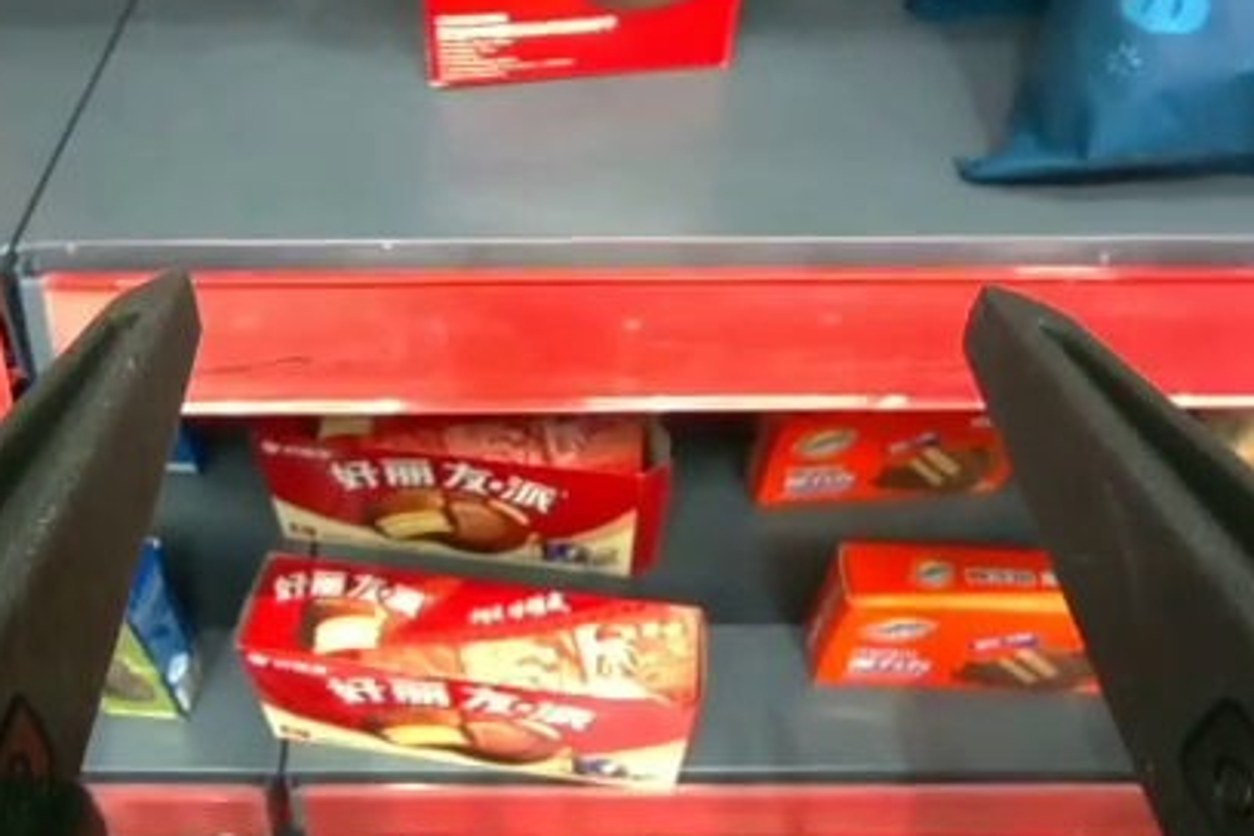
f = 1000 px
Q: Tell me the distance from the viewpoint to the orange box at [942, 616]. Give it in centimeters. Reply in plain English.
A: Somewhere near 56.0 cm.
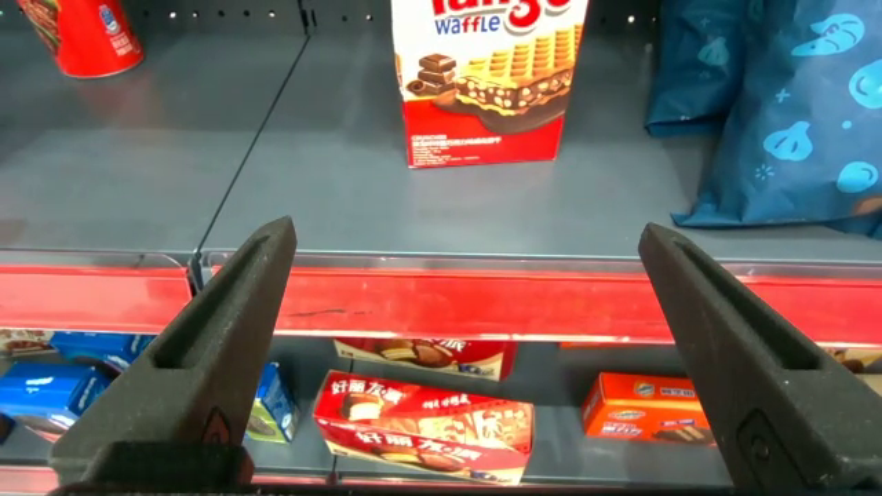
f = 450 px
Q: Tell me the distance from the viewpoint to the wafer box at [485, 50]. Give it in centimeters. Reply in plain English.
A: Somewhere near 24.3 cm.
